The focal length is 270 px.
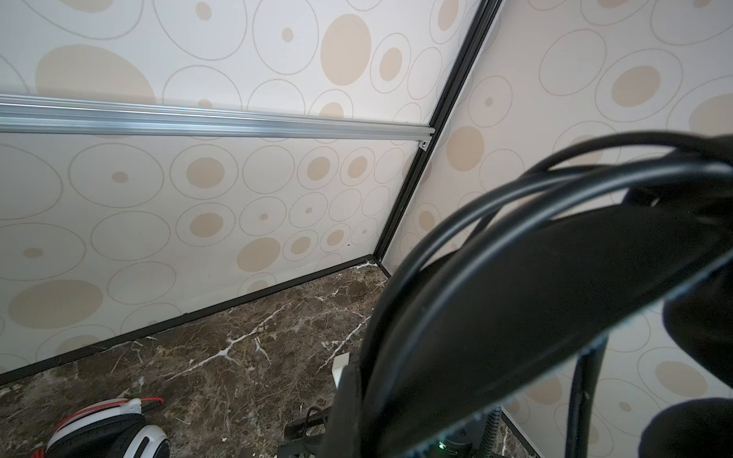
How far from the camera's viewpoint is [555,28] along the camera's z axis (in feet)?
1.711

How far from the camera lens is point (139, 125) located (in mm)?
344

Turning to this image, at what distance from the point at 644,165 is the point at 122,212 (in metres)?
0.579

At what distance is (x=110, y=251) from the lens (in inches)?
17.84

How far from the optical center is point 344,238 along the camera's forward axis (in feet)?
2.723

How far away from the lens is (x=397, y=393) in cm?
6.7

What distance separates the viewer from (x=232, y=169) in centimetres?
49.0

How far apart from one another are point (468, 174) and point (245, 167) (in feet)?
1.727

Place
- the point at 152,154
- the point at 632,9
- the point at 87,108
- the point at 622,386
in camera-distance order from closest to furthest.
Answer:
the point at 87,108, the point at 152,154, the point at 632,9, the point at 622,386

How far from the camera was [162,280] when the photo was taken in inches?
21.55

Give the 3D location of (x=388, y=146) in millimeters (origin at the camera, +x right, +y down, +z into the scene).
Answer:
(57, -198, 695)

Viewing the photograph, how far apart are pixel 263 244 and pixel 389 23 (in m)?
0.508

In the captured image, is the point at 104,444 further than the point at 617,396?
No

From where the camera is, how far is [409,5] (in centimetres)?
49.6

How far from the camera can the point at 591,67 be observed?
49.1 centimetres

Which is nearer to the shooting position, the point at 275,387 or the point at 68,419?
the point at 68,419

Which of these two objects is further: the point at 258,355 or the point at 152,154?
the point at 258,355

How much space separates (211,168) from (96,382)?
399 millimetres

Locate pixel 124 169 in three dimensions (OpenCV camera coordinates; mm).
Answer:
(-352, -82, 394)

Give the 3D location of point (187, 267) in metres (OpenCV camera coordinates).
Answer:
(-0.371, 0.075, 0.564)

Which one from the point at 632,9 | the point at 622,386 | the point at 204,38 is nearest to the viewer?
the point at 204,38

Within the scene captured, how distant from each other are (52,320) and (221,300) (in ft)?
0.898

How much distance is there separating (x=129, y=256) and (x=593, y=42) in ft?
2.950
